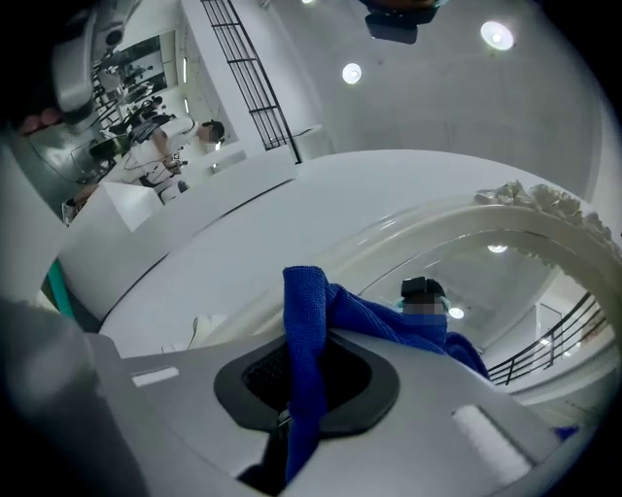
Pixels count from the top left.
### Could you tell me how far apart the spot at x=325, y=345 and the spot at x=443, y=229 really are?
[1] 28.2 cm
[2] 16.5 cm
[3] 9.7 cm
2

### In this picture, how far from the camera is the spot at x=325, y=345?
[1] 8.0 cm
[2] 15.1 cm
1

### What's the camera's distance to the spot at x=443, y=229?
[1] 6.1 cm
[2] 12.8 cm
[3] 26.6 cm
2

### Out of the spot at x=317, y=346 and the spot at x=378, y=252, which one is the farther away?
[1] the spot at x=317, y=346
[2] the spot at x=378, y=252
2

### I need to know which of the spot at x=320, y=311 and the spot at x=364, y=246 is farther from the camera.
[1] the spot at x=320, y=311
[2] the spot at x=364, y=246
2

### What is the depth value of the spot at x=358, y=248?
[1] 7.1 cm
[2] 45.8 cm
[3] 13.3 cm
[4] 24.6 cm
3

